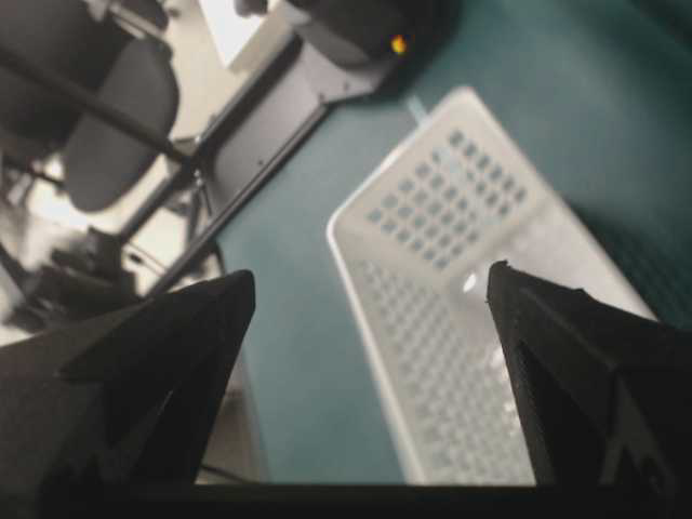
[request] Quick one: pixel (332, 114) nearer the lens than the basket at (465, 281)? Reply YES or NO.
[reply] NO
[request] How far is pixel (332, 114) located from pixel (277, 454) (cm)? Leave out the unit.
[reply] 36.1
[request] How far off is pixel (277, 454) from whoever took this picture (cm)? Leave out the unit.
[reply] 61.3
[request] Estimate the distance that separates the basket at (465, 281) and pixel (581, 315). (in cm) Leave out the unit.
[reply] 41.8
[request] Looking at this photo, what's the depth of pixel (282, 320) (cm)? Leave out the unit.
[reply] 68.2
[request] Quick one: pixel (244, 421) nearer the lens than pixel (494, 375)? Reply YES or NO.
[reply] NO
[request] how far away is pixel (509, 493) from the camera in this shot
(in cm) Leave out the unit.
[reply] 7.4
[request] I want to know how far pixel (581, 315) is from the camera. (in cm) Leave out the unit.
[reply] 11.4
